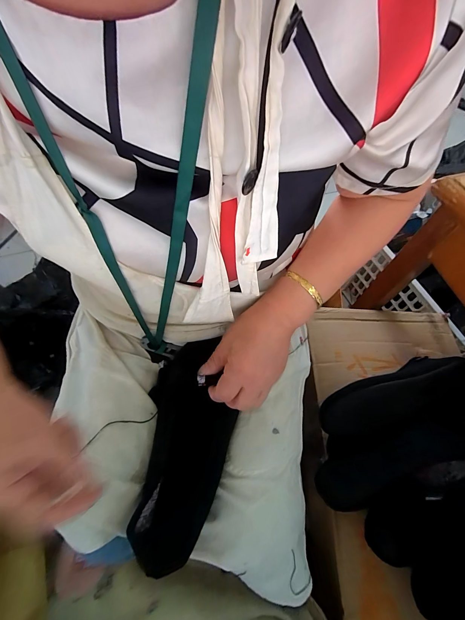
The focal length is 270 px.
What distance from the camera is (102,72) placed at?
12.4 centimetres

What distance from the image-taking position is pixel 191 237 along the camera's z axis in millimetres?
205

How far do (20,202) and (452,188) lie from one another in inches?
19.68

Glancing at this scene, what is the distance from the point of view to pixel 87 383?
368 mm

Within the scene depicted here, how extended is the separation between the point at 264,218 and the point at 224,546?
33.7 centimetres

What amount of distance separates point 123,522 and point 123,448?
0.073 meters

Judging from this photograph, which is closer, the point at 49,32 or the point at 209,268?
the point at 49,32

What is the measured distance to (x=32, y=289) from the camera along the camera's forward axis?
73.2 centimetres

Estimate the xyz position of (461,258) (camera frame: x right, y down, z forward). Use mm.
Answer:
(340, -76, 404)

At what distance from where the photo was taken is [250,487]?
0.311m

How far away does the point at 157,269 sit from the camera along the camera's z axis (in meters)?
0.241

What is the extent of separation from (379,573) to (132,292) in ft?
1.765

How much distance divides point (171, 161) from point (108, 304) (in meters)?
0.221

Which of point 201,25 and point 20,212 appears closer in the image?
point 201,25

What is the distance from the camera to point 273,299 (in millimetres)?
302

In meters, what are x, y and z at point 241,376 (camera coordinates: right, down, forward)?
(0.010, 0.070, 0.286)

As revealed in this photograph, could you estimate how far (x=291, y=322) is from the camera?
30.4 centimetres

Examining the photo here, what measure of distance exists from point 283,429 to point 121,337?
0.846ft

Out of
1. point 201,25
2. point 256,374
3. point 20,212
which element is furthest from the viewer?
point 256,374

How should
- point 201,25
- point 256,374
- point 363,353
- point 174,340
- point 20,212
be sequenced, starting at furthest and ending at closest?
point 363,353 > point 174,340 > point 256,374 > point 20,212 > point 201,25

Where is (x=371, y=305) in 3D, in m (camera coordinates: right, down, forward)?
(0.328, -0.010, 0.641)

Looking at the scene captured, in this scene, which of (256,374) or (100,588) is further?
(100,588)

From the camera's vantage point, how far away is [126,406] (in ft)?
1.152
